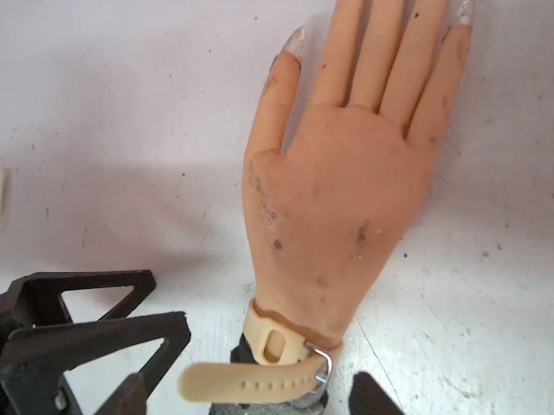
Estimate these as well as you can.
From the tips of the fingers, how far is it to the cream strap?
1.7 inches
